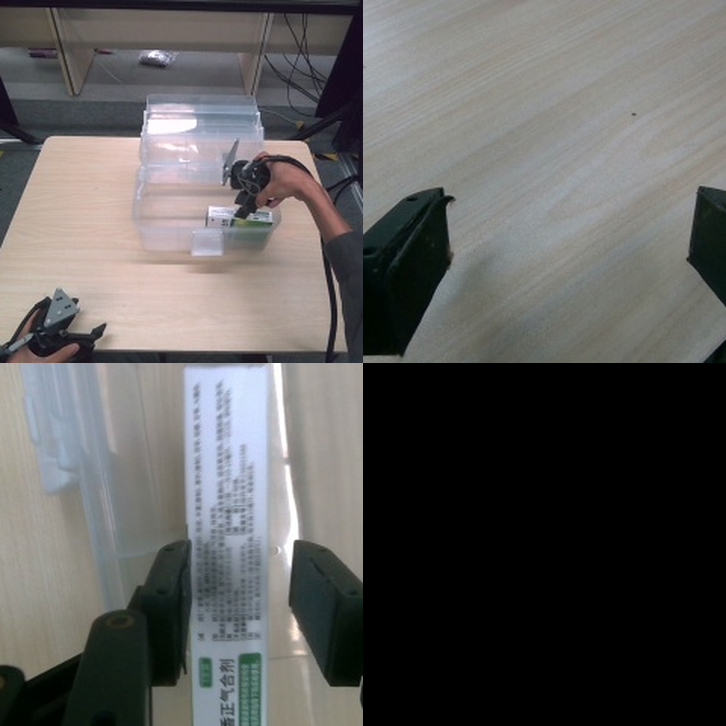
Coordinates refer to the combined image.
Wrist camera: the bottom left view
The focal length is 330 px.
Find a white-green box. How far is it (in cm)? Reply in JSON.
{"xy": [229, 514], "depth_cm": 10.9}
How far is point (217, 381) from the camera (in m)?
0.103
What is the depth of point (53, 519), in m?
0.205
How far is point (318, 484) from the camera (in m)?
0.202
